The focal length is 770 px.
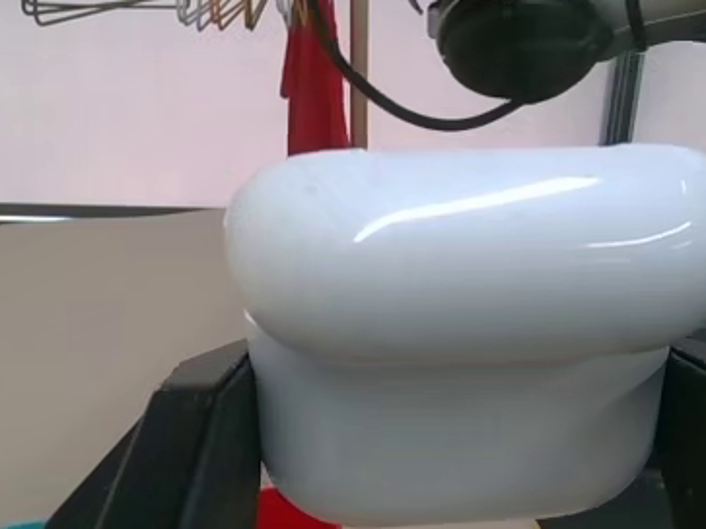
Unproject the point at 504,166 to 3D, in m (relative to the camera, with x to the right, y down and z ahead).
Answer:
(0.016, -0.010, 0.080)

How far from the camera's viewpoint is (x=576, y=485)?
0.298 feet

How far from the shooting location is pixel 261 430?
9.5cm

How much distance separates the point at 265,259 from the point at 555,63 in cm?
26.4

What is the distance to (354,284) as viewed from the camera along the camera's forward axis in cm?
7.2

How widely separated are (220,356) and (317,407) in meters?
0.01

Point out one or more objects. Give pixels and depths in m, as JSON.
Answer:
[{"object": "case", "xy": [479, 321], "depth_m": 0.074}]

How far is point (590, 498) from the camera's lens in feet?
0.30

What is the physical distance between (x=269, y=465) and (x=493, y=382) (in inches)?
1.20

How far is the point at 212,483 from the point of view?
2.84 inches

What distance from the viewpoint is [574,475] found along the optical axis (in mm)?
90

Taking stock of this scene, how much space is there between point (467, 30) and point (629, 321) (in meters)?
0.26

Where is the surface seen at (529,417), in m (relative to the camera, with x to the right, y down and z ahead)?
(0.021, 0.018, 0.087)

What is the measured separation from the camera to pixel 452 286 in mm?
72

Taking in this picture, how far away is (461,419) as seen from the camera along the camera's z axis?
8.7 cm
